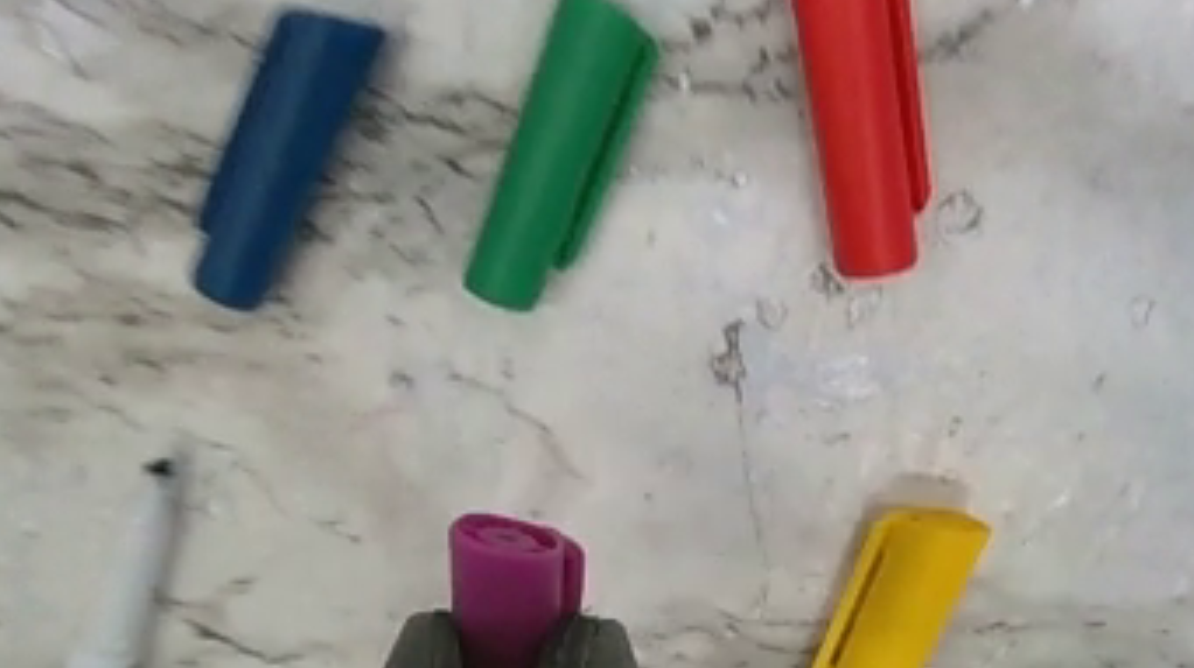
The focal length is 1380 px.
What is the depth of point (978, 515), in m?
0.197
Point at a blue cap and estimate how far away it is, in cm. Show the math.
Position in the image: (313, 64)
Edge pixels: (211, 295), (336, 18)
Size in the image = √((336 - 211)² + (295 - 18)²) = 304 px
Physical size ≈ 4.0 cm
Distance = focal length × physical size / size in the image = 1380 × 4.0 / 304 = 18.2 cm
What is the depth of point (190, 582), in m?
0.208
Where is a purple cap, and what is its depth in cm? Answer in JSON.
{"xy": [516, 571], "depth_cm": 13.7}
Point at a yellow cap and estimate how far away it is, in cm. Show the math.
Position in the image: (919, 554)
Edge pixels: (835, 609), (929, 655)
Size in the image = √((929 - 835)² + (655 - 609)²) = 105 px
Physical size ≈ 1.5 cm
Distance = focal length × physical size / size in the image = 1380 × 1.5 / 105 = 19.7 cm
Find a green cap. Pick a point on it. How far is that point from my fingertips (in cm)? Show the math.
Where the fingertips would meet: pixel (517, 641), depth ≈ 14.9 cm
Green cap: pixel (593, 71), depth ≈ 17.0 cm
Forward = object depth - fingertip depth = 17.0 - 14.9 = 2.1 cm
Right of the fingertips ≈ 0.8 cm
Down from the fingertips ≈ -6.8 cm
Total distance = √(forward² + right² + down²) = √(2.1² + 0.8² + (-6.8)²) = 7.2 cm
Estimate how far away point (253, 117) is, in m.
0.176
